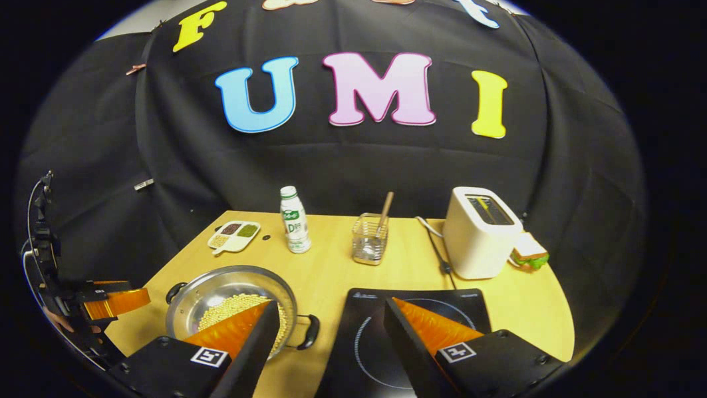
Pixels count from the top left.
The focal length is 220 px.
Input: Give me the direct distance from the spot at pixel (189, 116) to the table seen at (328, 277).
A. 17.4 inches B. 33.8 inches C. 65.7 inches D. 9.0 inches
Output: B.
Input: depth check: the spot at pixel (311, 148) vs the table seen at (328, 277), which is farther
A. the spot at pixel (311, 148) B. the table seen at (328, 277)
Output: A.
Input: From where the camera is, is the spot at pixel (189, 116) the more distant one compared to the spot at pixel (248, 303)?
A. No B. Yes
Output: B.
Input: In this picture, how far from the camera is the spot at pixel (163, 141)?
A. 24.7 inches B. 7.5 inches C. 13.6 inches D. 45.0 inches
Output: A.
